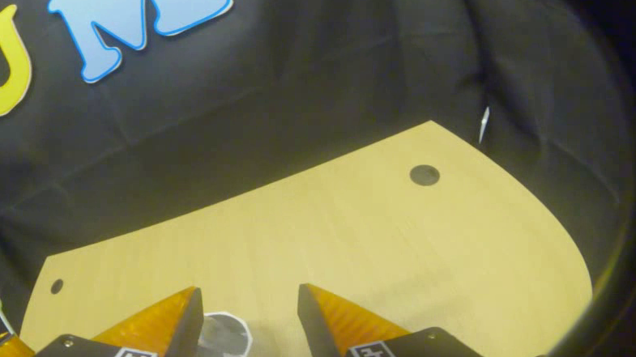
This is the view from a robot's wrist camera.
[request] Which is the more distant of the spot at (112, 142) and the spot at (88, 86)?
[reply] spot at (112, 142)
[request] Which is the more distant of the spot at (315, 229) and the spot at (122, 194)?
[reply] spot at (122, 194)
[request] Can you tell how far the spot at (217, 167) is from the camera (inches)?
[reply] 21
[request] what is distance of the spot at (70, 167) to the camera
(in inches)
[reply] 16
